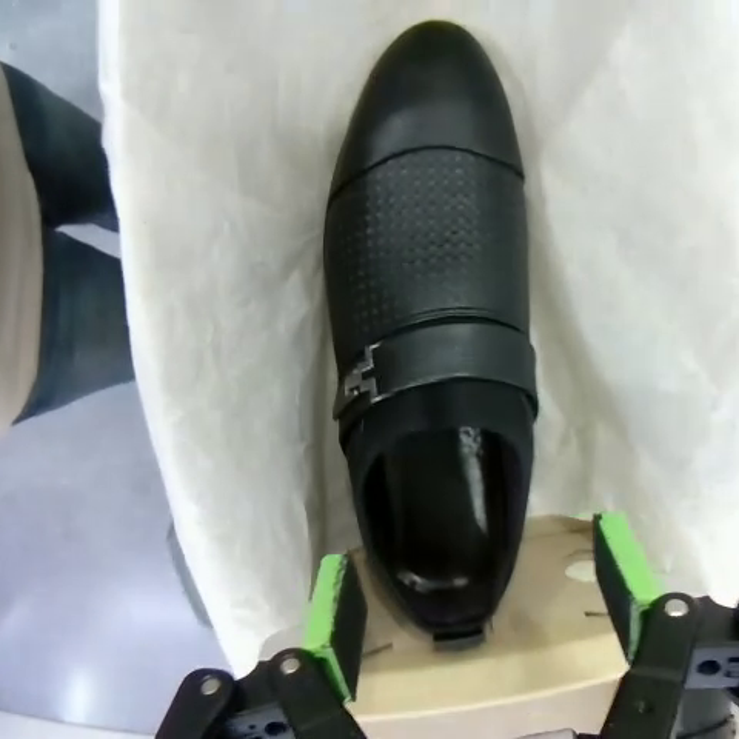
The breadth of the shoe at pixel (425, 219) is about 3.0 inches.
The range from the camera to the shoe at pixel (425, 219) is 7.9 inches.
